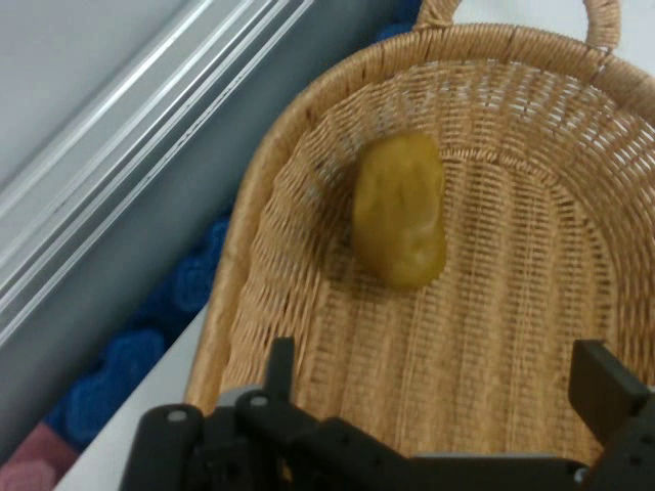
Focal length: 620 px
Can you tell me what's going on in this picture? A robot gripper's dark fingers are at the bottom of the view, over a woven tan basket with a single yellowish-brown, potato-like object inside.
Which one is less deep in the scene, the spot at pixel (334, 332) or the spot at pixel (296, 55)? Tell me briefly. That's the spot at pixel (334, 332).
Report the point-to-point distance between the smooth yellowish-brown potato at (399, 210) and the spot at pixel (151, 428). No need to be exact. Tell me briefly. Close to 24 cm.
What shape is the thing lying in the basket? A rounded oblong
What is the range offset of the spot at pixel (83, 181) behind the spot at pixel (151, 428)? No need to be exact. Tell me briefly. 38 cm more distance.
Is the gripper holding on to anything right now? No, there is nothing between its open fingers.
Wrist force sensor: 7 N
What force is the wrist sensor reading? 7 N
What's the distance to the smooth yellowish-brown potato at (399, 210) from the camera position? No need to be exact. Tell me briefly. I'd estimate 34 cm.
